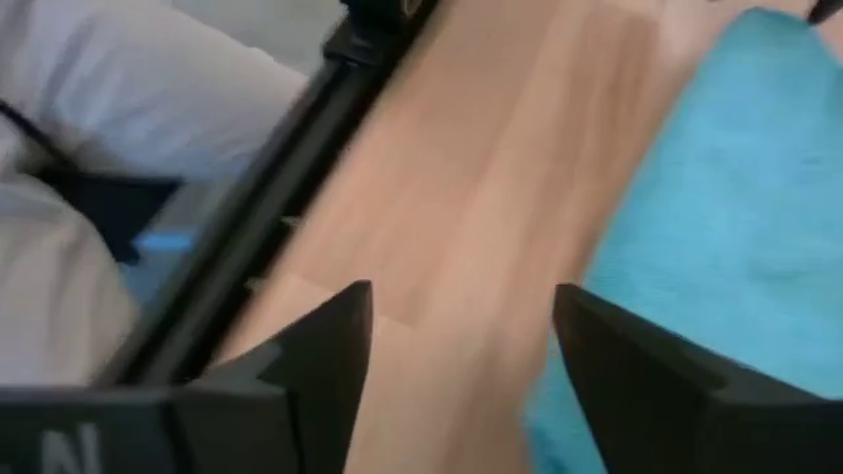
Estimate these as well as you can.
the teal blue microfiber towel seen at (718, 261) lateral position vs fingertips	0.08m to the right
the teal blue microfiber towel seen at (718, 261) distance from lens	0.14m
